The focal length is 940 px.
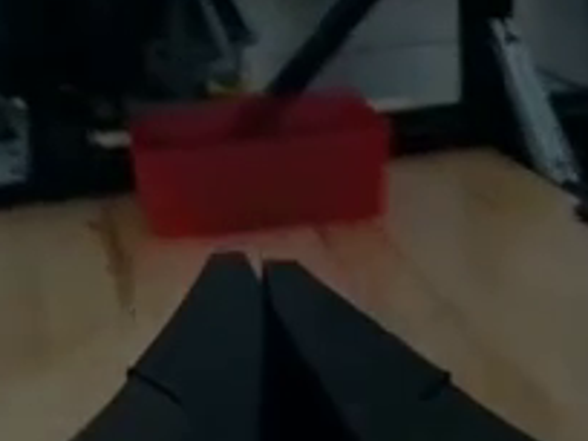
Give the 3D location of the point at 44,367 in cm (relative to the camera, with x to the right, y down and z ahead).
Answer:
(-13.4, 7.8, 49.5)

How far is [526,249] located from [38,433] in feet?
1.083

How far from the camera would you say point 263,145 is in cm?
64.2

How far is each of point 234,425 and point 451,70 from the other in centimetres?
86.8

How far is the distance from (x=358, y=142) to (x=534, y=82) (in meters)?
0.194

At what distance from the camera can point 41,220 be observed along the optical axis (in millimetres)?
699

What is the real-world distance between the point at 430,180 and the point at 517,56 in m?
0.130

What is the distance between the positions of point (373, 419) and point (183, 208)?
1.911 feet

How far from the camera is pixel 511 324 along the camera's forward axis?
20.66 inches

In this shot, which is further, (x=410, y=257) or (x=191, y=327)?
(x=410, y=257)

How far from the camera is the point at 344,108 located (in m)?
0.727

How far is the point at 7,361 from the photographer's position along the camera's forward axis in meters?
0.503

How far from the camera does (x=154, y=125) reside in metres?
0.728

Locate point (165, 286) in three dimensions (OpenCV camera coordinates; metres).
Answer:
(-0.081, 0.041, 0.582)

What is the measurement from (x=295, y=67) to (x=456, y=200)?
0.578 ft

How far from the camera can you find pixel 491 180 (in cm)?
74.0

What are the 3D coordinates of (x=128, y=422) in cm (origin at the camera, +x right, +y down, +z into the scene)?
(-1.2, 1.5, 6.8)

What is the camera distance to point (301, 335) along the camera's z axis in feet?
0.283

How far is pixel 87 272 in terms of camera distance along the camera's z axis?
605 millimetres
